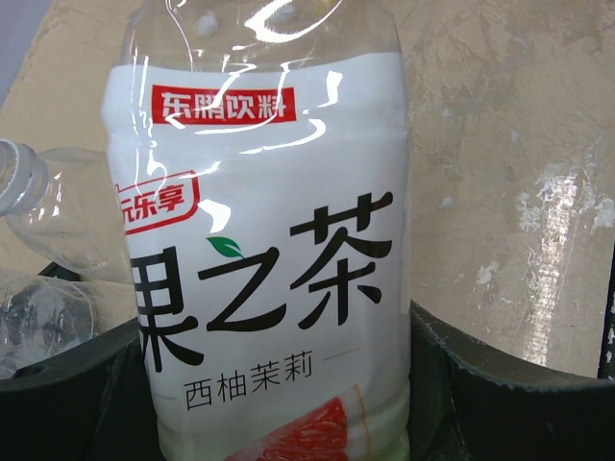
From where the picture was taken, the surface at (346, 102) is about 71 millimetres away.
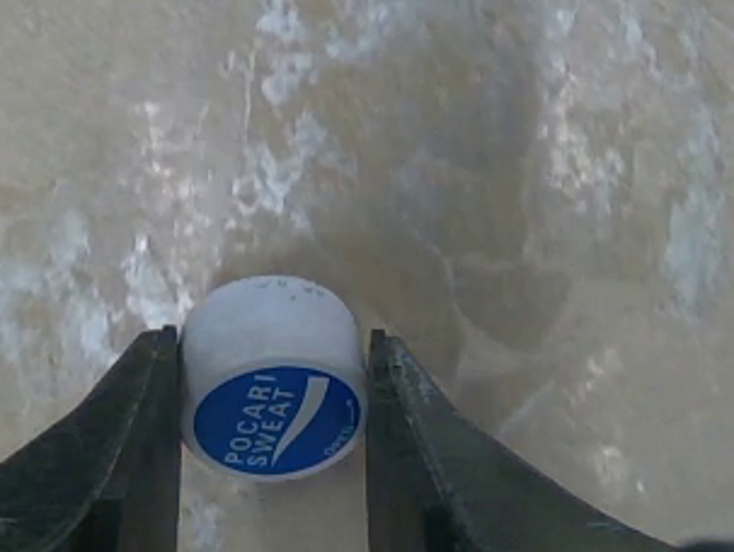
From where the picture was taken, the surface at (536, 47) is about 152 millimetres away.
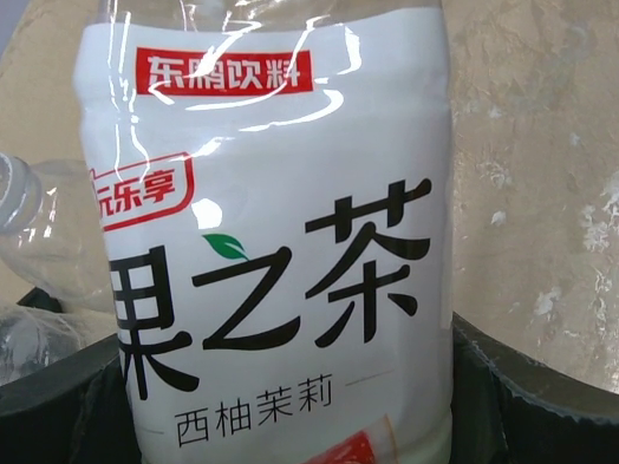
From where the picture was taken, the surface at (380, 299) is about 78 millimetres away.
